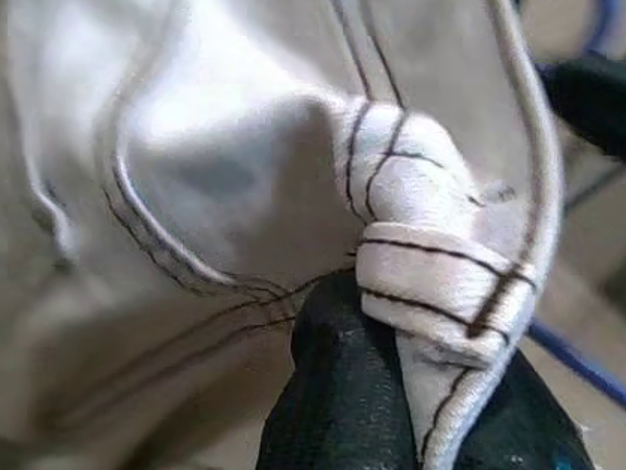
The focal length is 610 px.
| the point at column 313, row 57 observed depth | 0.108m |
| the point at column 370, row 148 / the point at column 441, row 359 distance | 0.034m |
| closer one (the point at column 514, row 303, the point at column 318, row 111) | The point at column 514, row 303 |
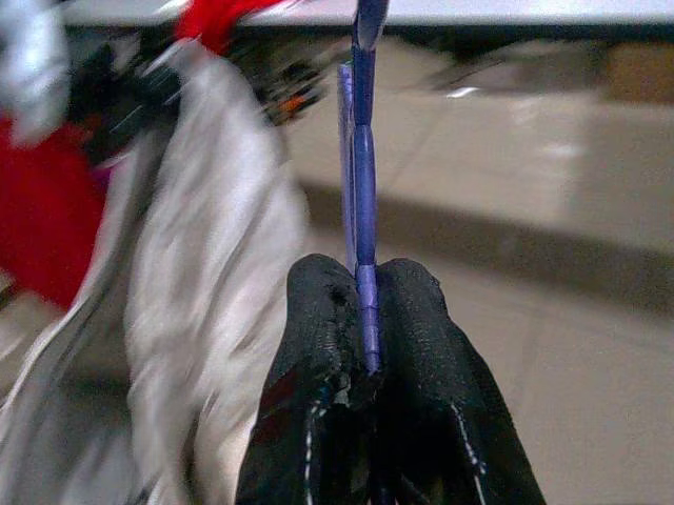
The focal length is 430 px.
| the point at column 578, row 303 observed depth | 0.977m |
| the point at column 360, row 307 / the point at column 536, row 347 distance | 0.969m |
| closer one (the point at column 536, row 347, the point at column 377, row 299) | The point at column 377, row 299 |
